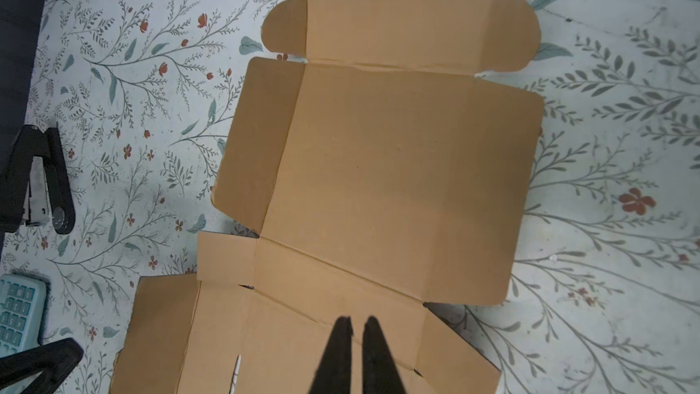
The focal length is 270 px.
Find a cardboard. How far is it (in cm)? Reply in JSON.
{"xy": [377, 160], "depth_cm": 21.5}
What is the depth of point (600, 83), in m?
0.166
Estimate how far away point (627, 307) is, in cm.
15.2
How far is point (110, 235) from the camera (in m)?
0.335
